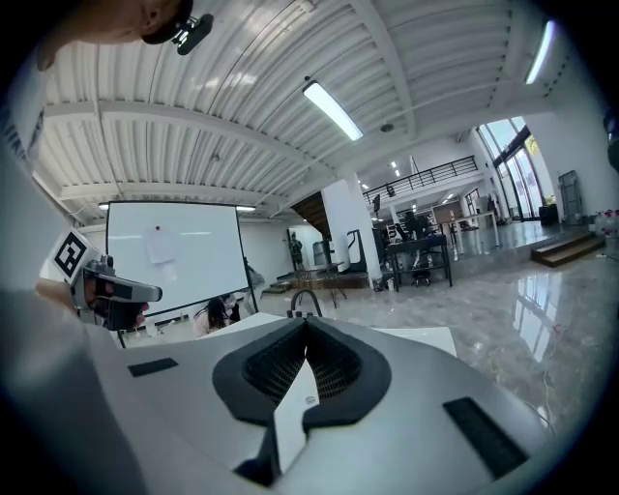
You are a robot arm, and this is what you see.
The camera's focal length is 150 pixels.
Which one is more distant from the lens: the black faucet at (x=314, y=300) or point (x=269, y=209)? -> That would be point (x=269, y=209).
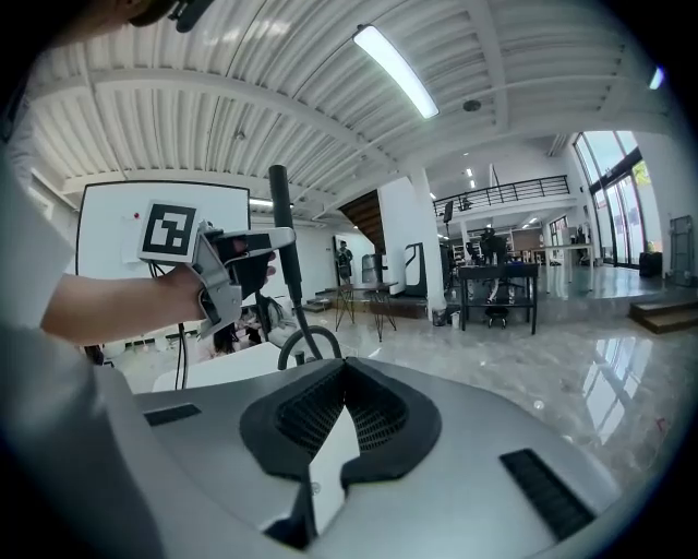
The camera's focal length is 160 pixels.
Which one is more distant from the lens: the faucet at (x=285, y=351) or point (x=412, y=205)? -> That would be point (x=412, y=205).
